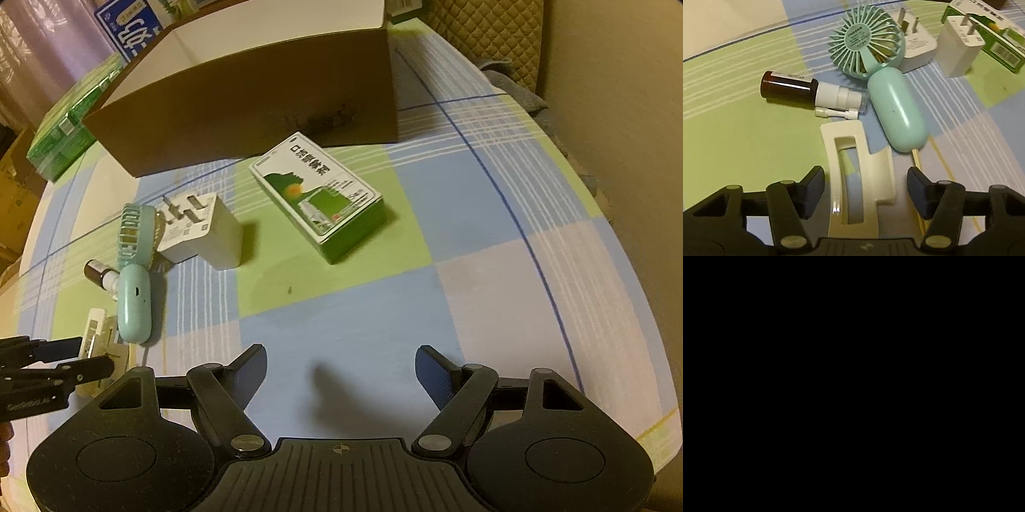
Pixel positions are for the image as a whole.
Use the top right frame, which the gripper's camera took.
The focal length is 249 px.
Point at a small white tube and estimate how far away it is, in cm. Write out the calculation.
Location: (836, 113)
Endpoints: (815, 111), (858, 116)
Size in pixels = sqrt((858 - 815)**2 + (116 - 111)**2) = 43 px
Actual size ~ 3.6 cm
Distance = focal length * actual size / size in pixels = 249 * 3.6 / 43 = 20.8 cm
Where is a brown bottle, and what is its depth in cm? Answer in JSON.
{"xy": [788, 86], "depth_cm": 19.1}
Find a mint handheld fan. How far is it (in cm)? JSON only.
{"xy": [876, 73], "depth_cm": 19.4}
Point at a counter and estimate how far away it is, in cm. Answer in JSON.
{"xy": [717, 132], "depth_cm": 18.6}
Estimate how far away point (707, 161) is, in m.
0.173
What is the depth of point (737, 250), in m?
0.052
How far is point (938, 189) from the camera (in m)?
0.103
